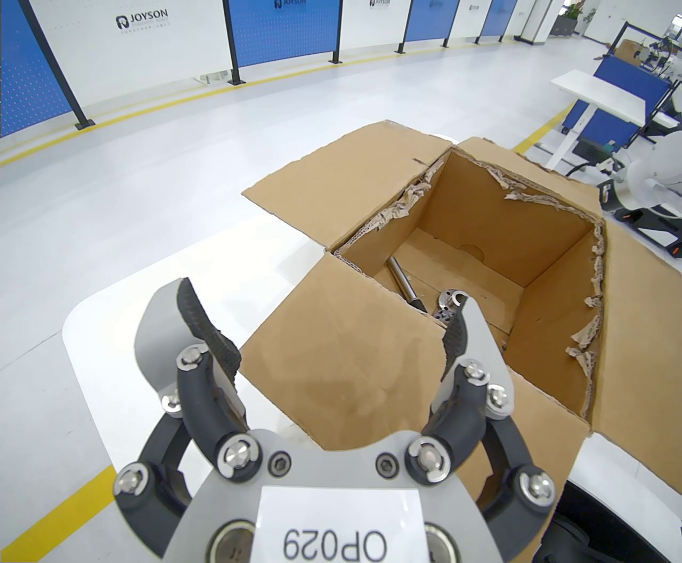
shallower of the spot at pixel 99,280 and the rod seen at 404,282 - The rod seen at 404,282.
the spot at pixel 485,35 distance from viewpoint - 4.17 metres.
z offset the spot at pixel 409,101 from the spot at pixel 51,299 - 1.49 metres.
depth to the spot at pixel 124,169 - 1.58 metres.
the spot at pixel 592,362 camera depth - 0.19 metres.
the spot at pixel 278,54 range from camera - 2.65 metres.
